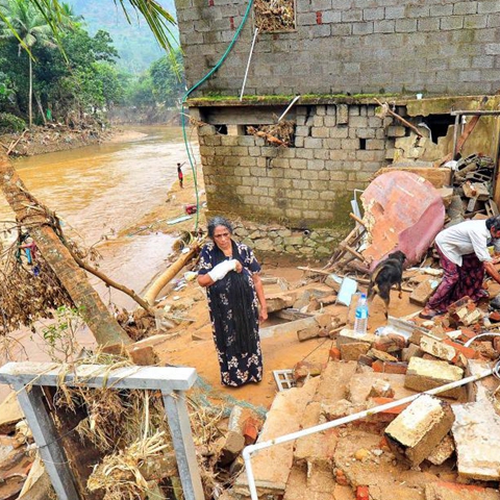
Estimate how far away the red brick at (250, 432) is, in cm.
312.0
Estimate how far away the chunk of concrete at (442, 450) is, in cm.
234.4
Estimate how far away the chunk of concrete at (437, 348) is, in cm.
308.8
